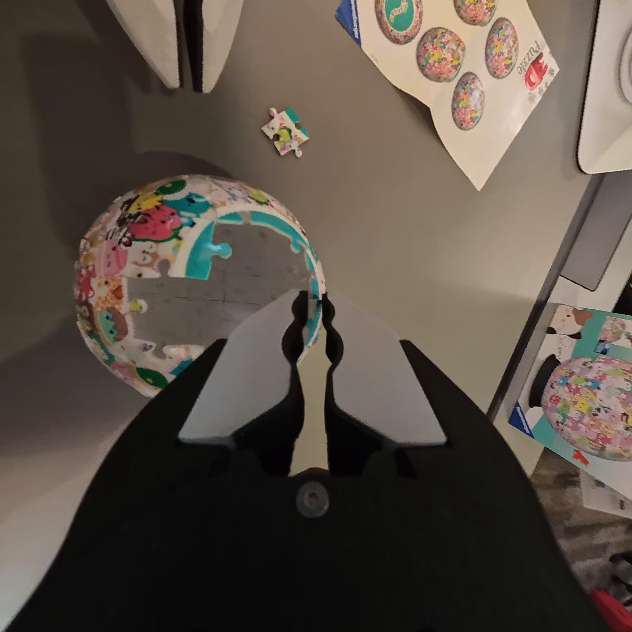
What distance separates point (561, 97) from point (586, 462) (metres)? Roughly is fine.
Approx. 0.42 metres.
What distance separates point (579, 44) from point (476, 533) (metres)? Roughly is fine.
Approx. 0.47 metres.
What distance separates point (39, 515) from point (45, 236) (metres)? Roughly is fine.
Approx. 0.23 metres.
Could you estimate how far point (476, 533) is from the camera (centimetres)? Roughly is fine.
Approx. 5 centimetres.
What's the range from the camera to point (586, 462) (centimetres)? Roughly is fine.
Approx. 32 centimetres.
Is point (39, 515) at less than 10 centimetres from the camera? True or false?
False.
